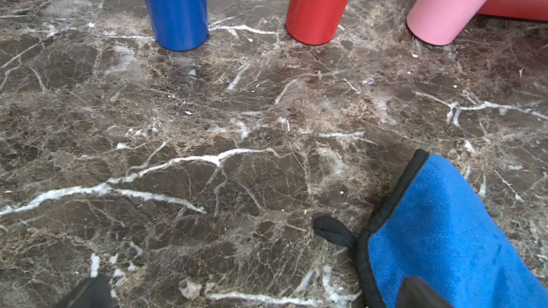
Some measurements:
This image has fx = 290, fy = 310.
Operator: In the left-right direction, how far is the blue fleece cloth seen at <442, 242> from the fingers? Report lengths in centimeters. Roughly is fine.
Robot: 13 cm right
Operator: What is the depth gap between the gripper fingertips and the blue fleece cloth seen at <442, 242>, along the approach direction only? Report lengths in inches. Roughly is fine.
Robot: 3 in
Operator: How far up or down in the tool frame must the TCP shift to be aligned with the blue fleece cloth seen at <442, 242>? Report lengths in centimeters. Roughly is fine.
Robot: 7 cm down
